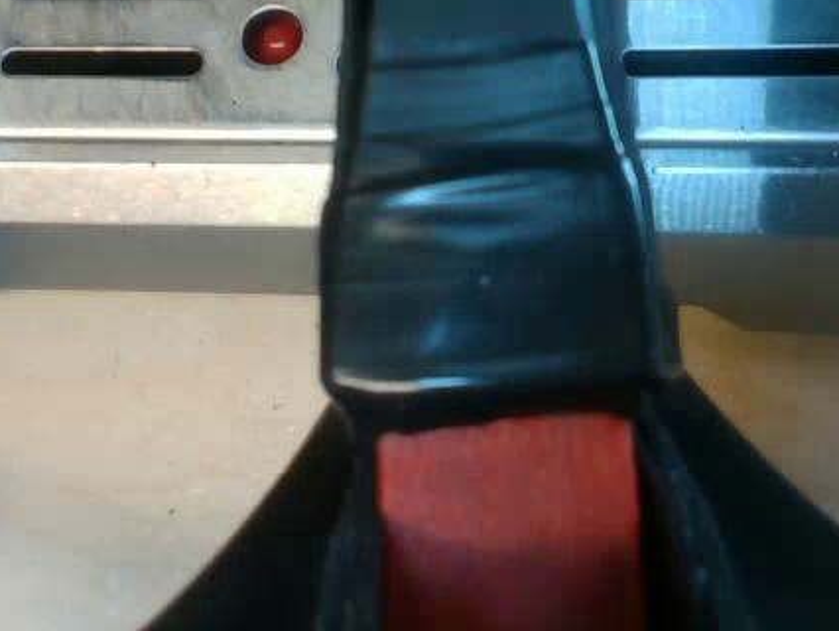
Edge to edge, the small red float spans 0.011 m.
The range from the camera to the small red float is 0.212 m.
